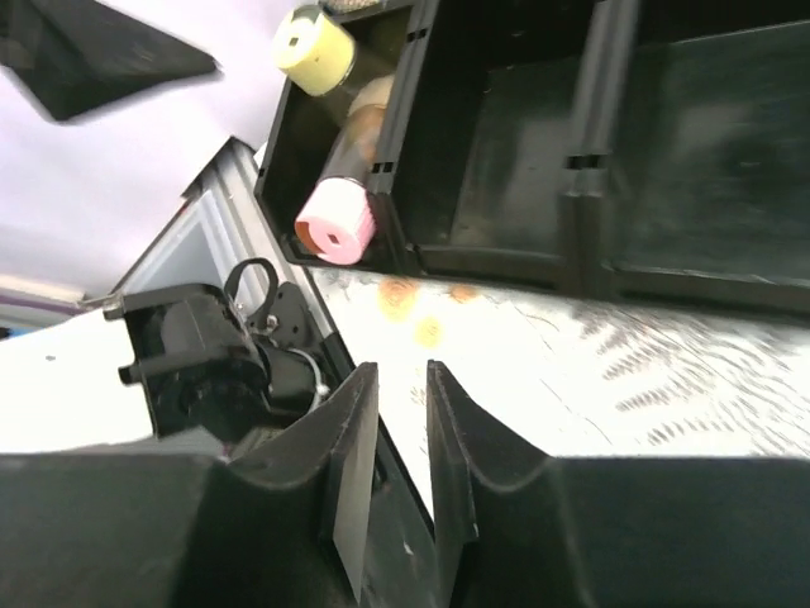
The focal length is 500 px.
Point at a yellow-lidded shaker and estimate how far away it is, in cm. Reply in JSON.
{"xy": [313, 47], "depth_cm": 31.5}
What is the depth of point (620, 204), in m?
0.235
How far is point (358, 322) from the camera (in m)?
0.385
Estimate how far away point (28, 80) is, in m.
0.185
